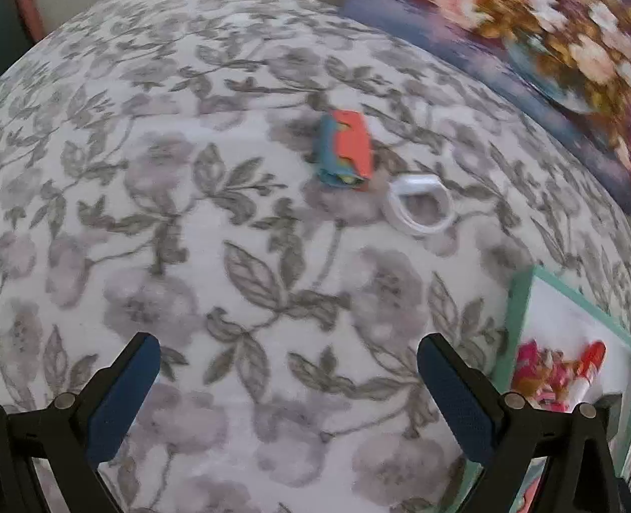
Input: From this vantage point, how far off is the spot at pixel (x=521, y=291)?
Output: about 0.211 m
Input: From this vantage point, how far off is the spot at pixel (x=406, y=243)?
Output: about 0.230 m
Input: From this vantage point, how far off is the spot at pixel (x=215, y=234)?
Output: about 0.210 m
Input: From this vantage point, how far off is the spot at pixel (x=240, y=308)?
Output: about 0.195 m
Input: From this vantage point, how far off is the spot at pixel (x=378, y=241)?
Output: about 0.227 m
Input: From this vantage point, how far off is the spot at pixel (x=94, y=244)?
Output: about 0.192 m
